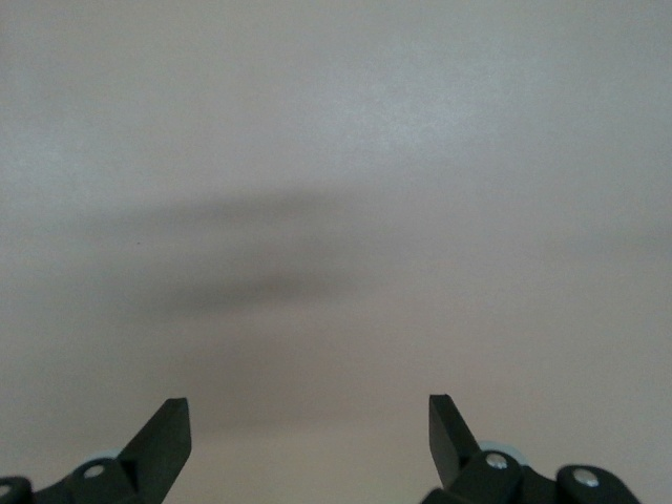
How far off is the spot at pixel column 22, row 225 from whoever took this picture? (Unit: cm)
I'd say 50.0 cm.
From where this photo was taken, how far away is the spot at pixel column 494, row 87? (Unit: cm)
45.7 cm.
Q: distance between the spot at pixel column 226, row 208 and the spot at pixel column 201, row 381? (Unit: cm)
It's about 23.8 cm.
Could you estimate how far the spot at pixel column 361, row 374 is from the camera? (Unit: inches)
Roughly 21.2 in.
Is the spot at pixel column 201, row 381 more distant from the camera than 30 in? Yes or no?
no
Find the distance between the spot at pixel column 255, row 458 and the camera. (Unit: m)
I'd estimate 0.568 m.
